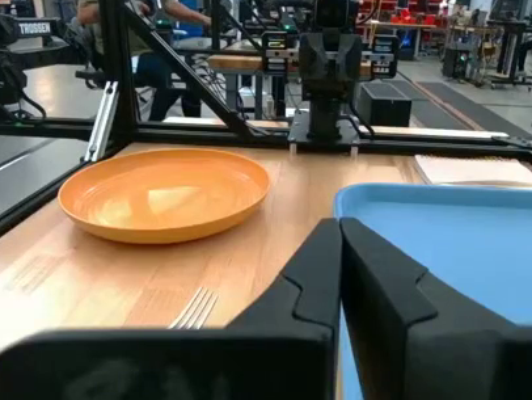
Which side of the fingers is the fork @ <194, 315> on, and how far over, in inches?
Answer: 4.1 inches left
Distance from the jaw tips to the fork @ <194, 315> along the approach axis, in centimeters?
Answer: approx. 18.6 centimeters
